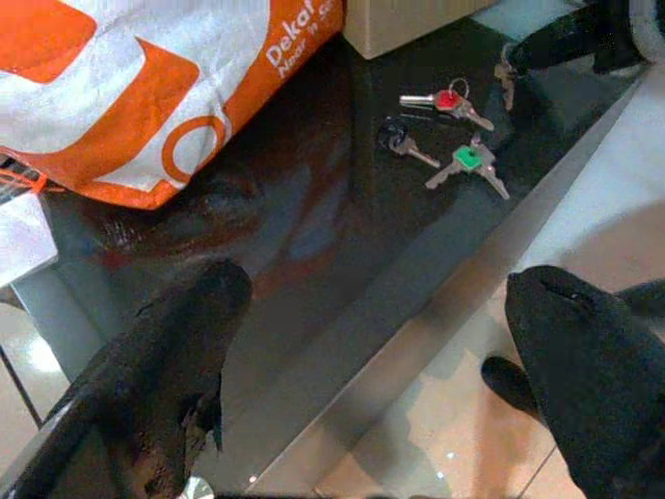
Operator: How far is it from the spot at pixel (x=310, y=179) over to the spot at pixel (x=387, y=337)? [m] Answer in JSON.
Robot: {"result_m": 0.136}
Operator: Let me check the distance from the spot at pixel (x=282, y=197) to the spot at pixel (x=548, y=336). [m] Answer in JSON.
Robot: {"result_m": 0.263}
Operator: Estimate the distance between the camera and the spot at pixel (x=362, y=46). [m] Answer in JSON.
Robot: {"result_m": 0.371}
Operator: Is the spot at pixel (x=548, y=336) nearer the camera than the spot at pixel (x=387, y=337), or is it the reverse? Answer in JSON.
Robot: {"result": "spot at pixel (x=548, y=336)"}
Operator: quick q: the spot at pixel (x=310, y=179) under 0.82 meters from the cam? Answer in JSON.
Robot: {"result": true}
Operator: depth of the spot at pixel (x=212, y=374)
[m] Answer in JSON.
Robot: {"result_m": 0.083}
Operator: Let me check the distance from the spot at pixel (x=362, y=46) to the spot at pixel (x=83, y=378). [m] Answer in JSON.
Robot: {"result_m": 0.374}
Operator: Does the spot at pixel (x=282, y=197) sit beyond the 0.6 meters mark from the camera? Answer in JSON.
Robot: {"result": false}
